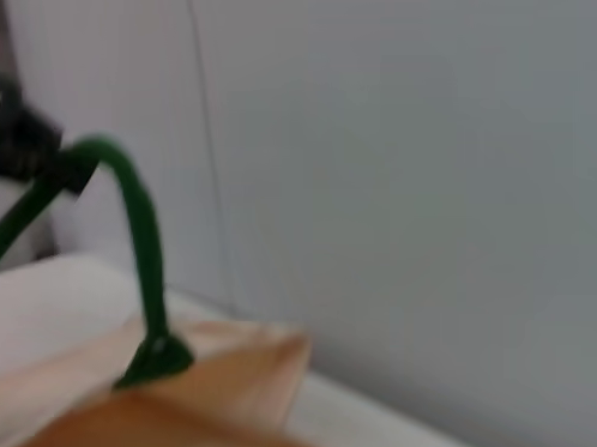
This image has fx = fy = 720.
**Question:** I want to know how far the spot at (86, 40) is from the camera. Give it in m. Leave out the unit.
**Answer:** 0.744

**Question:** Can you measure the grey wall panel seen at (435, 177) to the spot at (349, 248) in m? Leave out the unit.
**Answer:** 0.102

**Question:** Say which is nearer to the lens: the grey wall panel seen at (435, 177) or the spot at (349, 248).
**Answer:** grey wall panel seen at (435, 177)

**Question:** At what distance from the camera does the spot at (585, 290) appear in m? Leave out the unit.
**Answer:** 0.405

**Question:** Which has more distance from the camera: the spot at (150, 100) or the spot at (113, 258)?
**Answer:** spot at (113, 258)

